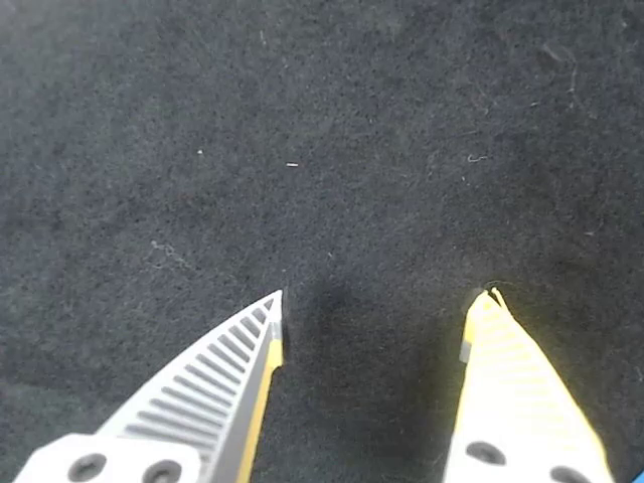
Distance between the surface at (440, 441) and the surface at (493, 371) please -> 6.7cm
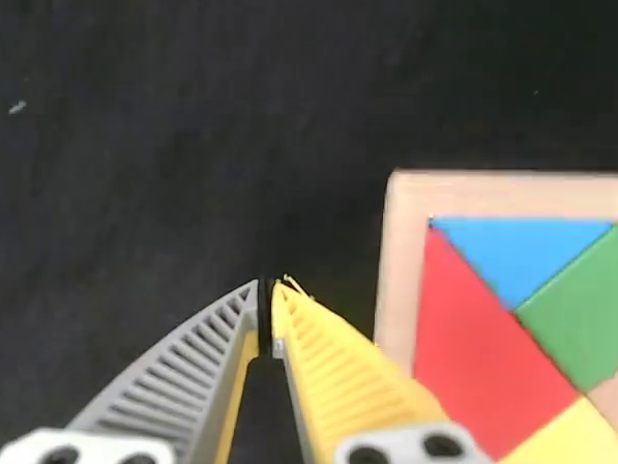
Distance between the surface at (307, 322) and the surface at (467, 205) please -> 5.2cm
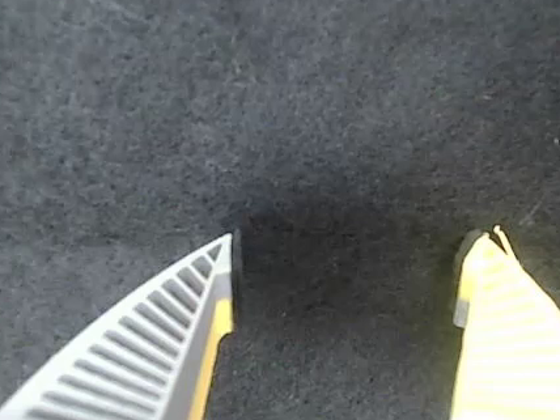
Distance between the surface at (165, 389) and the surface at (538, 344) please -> 5.7cm
